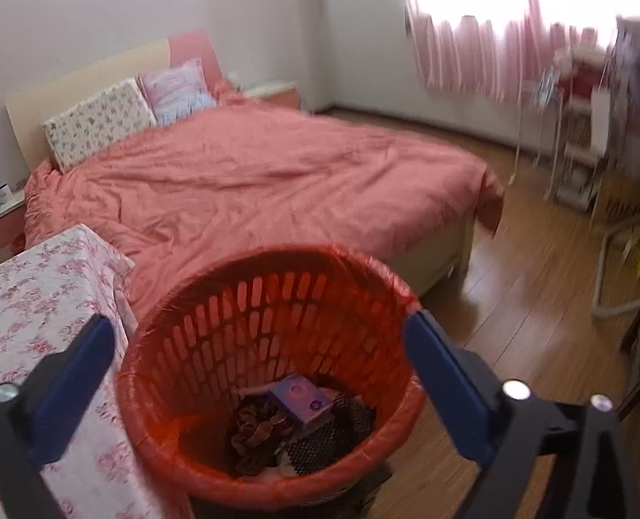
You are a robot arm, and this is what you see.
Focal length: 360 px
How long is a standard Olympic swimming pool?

A standard Olympic swimming pool is 50 metres long.

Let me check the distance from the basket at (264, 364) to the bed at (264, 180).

approximately 30.8 in

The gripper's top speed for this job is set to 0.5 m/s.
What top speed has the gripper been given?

The gripper's top speed is set to 0.5 m/s.

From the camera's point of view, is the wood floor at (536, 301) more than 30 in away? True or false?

true

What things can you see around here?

I can see a bed, pillows, a red bin with rubbish in it, pink curtains, a nightstand, a floral cloth and a shelving rack.

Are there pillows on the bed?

Yes, there are pillows near the headboard.

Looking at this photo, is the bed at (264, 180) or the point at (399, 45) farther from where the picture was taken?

the point at (399, 45)

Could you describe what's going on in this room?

This is a bedroom with a wide bed under a rumpled pink cover and pink curtains over a bright window. In the foreground, a red slatted bin lined with a thin plastic bag sits between the gripper's dark fingers, with a small purple box and some dark scraps inside. Shelving and other belongings stand along the right side.

